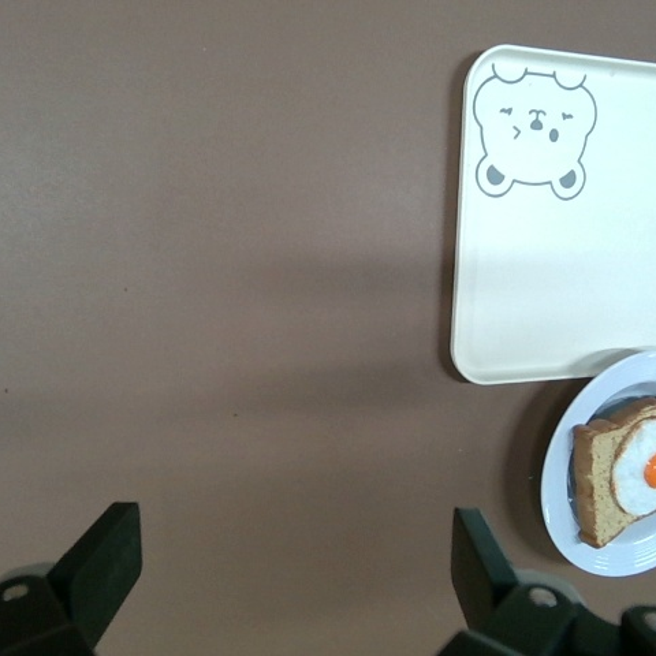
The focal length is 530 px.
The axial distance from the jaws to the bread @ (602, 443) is 11.1 in.
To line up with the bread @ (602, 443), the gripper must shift right.
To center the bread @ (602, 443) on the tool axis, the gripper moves 9.5 in to the right and 2.2 in down.
